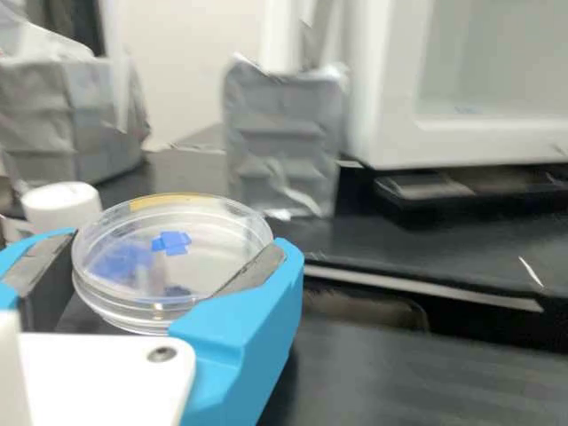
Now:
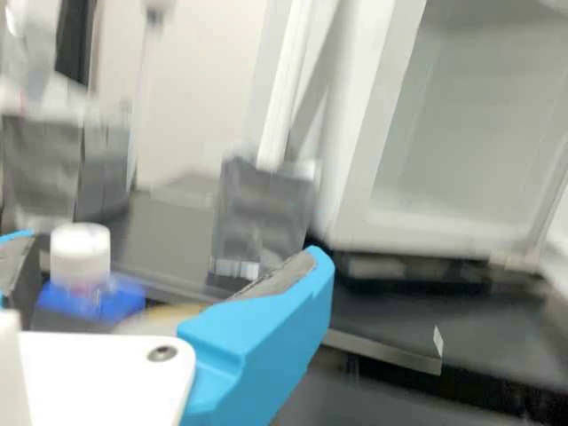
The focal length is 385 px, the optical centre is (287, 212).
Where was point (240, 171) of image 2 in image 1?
[245, 84]
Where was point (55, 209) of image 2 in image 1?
[57, 174]
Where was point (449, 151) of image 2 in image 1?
[512, 38]
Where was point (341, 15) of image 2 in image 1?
out of view
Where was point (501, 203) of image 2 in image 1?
out of view
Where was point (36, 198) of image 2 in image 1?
[33, 162]
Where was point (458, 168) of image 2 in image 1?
[526, 57]
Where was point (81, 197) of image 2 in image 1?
[80, 155]
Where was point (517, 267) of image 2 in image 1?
out of view
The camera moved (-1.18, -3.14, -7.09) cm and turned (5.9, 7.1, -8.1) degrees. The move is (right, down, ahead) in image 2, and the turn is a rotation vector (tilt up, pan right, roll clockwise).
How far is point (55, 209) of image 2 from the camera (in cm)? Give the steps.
In image 1: (57, 174)
Lens distortion: small
Without the rotation = (57, 174) rotated by (-5.9, -7.1, 8.1) degrees = (-5, 174)
Shift in x = -5 - 55 = -60 px
Pixels from centre = -5 - 287 = -292 px
Depth = (focal length · move right - pixels from centre · move ahead) / shift = (385 · (-1.18) - (-292) · (-7.09)) / (-60) = (-454.3 - 2070.28) / (-60) = -2524.58 / (-60) = 42.1 cm
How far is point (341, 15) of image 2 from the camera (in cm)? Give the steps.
In image 1: out of view, so can't triangulate
Depth by eye ≈ 42.5 cm
